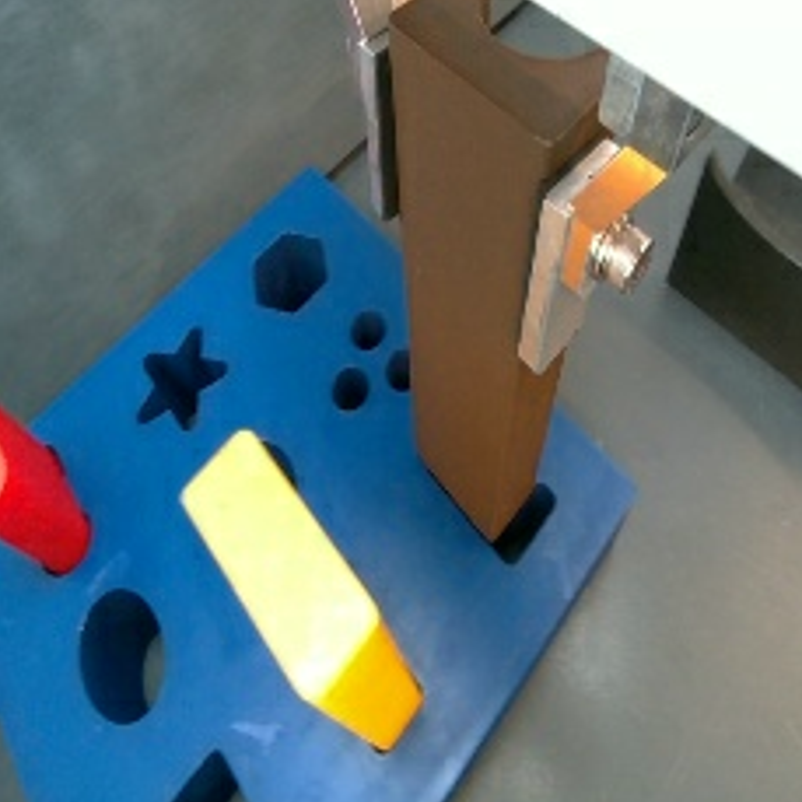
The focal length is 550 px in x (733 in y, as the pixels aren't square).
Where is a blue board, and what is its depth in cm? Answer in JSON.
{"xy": [292, 334], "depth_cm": 27.8}
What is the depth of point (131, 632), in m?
0.257
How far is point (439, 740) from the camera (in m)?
0.200
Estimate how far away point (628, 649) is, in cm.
25.3
